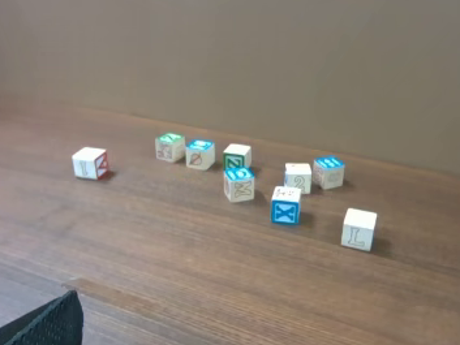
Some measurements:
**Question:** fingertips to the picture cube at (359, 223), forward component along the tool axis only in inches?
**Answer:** Close to 11.4 inches.

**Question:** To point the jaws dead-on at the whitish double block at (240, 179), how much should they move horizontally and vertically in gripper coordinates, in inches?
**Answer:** It's 2.2 inches left and 5.9 inches down.

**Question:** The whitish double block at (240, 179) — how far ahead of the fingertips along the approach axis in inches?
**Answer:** The whitish double block at (240, 179): 14.5 inches.

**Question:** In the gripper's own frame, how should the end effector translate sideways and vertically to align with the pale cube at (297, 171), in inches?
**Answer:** Move the gripper 0.4 inches right and 6.1 inches down.

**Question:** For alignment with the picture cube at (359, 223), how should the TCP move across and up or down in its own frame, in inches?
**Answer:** Move 2.8 inches right and 6.3 inches down.

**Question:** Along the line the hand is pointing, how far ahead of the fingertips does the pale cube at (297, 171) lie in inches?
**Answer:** It's 15.8 inches.

